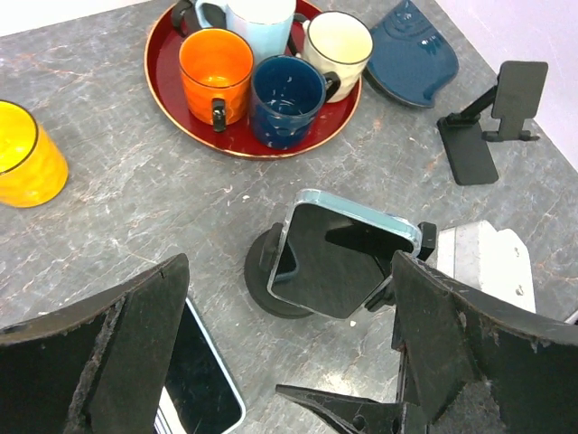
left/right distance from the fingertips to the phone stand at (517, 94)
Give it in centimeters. Right 28.0 centimeters
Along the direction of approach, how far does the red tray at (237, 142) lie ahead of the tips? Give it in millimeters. 297 millimeters
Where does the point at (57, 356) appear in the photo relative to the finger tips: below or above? Below
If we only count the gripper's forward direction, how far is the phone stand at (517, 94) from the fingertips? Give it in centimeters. 31.6 centimeters
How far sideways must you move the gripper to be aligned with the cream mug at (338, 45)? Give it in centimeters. Right 5.8 centimeters
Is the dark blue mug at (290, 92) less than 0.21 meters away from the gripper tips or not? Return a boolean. False
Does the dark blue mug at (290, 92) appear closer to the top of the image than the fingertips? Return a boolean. True
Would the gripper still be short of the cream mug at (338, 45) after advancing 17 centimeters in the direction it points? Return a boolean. True
